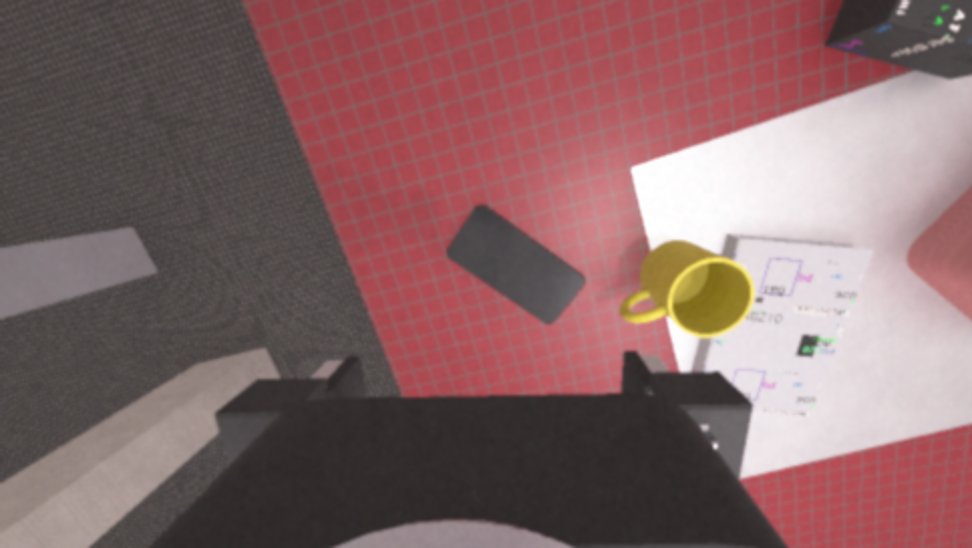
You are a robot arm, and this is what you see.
Laterally, the phone lies away from the gripper tips by 1.0 cm to the right.
To aim the arm at the surface at <799, 113>, jog it 27.9 cm to the right and 13.3 cm up.
The gap between the jaw tips and the book is about 37.8 cm.
In the pointing direction, the distance still to close between the jaws and the mug is 25.0 cm.
